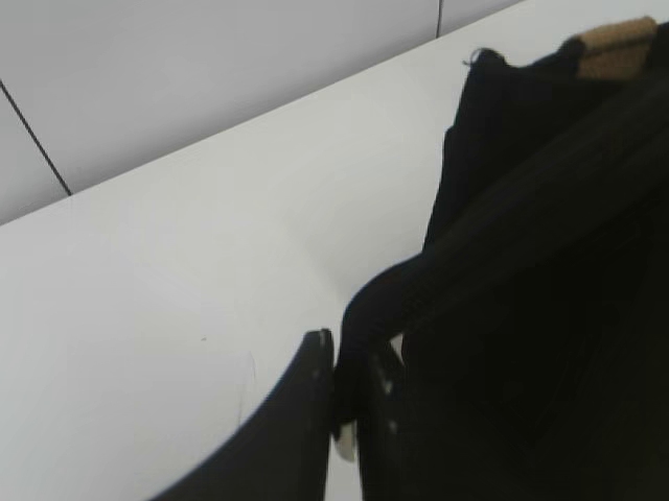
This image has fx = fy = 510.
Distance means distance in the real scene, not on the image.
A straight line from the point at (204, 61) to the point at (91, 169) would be 130 millimeters long.
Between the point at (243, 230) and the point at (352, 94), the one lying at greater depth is the point at (352, 94).
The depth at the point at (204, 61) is 428 millimeters.
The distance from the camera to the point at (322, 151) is 433 millimeters.
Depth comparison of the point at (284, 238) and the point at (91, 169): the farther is the point at (91, 169).
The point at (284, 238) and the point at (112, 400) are 150 millimeters apart.
